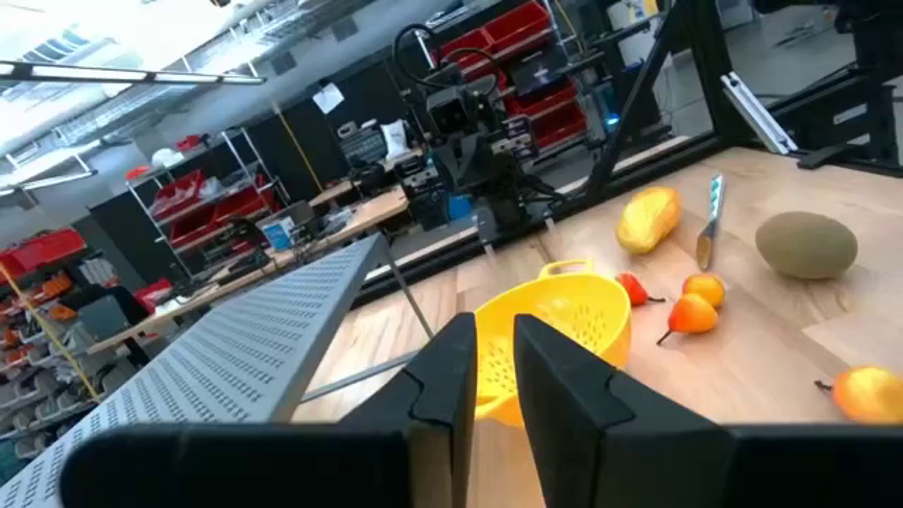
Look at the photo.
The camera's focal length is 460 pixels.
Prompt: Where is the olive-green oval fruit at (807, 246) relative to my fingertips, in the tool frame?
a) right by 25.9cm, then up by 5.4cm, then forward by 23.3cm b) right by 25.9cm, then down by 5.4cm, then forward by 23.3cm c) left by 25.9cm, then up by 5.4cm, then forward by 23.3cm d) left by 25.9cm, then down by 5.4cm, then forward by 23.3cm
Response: b)

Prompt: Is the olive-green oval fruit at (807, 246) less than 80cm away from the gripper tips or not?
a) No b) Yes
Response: b)

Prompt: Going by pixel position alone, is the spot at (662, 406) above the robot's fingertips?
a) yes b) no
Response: b)

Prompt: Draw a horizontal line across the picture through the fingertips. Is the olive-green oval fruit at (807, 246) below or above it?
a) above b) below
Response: a)

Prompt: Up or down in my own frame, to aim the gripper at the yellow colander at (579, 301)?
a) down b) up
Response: a)

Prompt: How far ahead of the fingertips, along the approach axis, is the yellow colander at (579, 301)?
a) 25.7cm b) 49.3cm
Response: a)

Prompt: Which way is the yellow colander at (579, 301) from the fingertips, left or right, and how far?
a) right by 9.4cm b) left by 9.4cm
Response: a)

